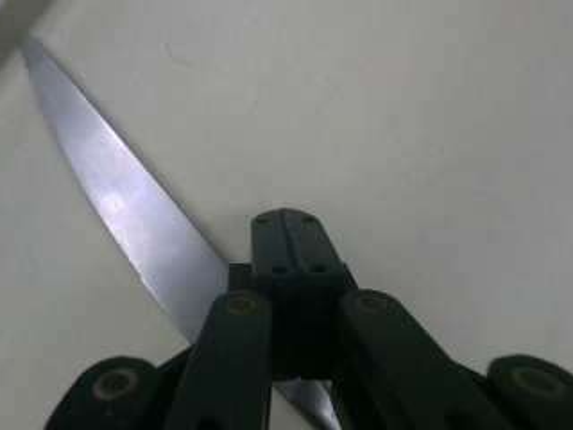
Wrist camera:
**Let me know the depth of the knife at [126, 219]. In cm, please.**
around 11.0 cm

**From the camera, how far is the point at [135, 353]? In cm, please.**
around 10.9 cm

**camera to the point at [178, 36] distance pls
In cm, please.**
around 11.4 cm

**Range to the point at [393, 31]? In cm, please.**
around 12.5 cm

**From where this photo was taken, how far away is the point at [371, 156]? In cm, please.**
around 12.3 cm

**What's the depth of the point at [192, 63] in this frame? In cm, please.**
around 11.5 cm

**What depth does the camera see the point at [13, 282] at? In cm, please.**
around 10.4 cm

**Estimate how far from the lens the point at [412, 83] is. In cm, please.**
around 12.6 cm

